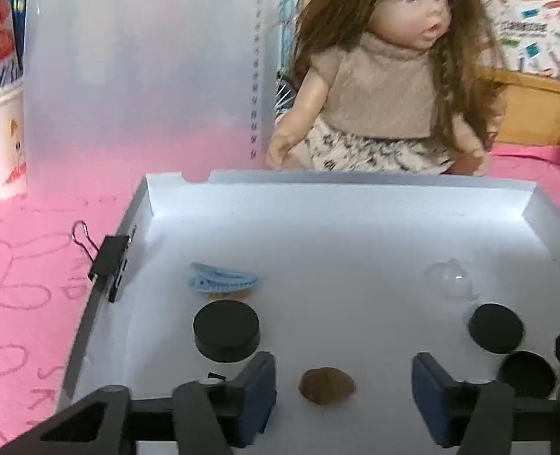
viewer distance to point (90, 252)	283mm
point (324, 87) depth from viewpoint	343mm
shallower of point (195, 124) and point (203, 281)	point (203, 281)
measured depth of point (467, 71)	327mm
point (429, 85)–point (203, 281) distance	236mm
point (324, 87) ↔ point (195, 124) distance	109mm
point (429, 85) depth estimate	330mm
